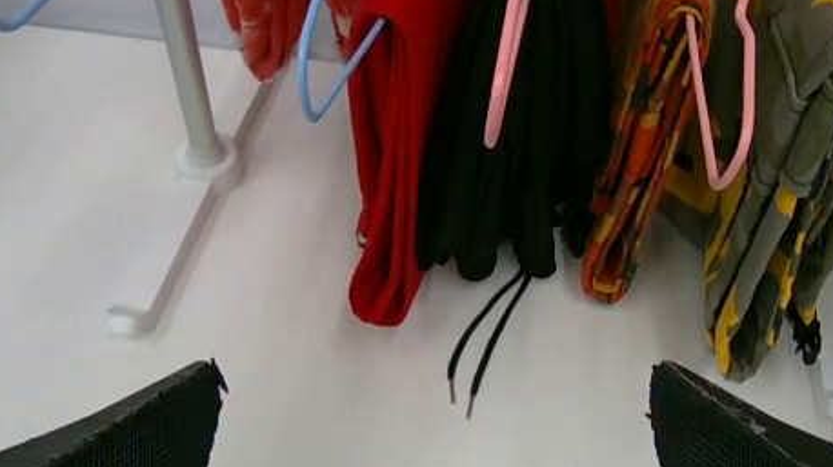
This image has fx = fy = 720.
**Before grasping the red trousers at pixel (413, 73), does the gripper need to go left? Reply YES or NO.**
YES.

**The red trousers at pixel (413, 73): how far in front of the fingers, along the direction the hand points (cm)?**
About 23.1 cm.

